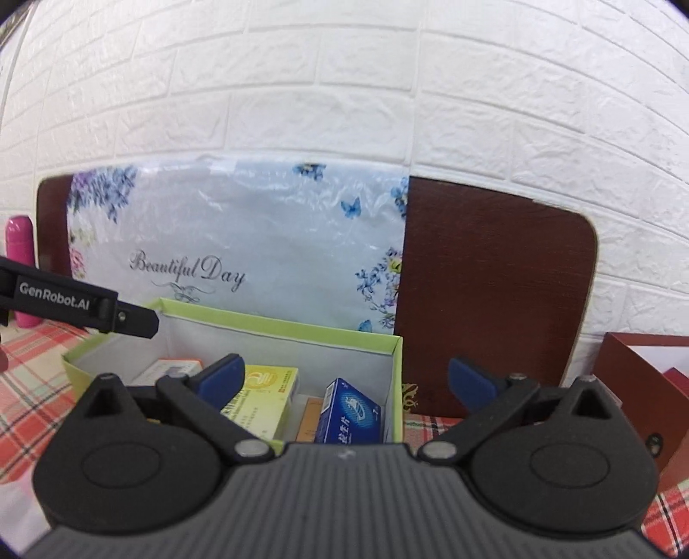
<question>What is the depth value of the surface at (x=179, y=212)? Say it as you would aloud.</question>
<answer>Thirty-one centimetres.</answer>
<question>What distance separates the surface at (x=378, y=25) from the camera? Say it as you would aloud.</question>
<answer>Twenty-six centimetres.</answer>
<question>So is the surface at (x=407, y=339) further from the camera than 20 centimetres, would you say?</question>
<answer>Yes.</answer>
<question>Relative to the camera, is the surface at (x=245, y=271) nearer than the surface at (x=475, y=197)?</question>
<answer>No.</answer>
